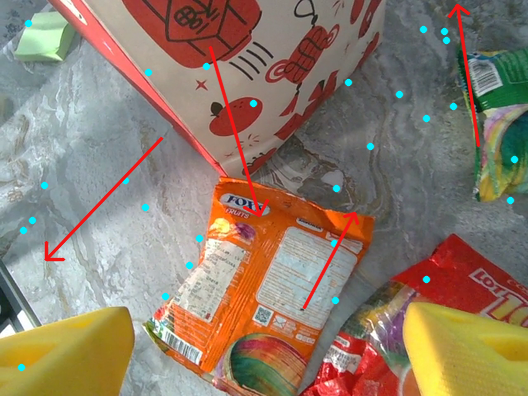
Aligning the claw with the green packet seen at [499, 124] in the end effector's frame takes 16.9 cm right and 2.2 cm up.
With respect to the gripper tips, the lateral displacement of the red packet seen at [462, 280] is 12.3 cm right.
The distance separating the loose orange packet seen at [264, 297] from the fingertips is 14.3 cm.
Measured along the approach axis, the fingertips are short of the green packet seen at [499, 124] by 16.1 cm.
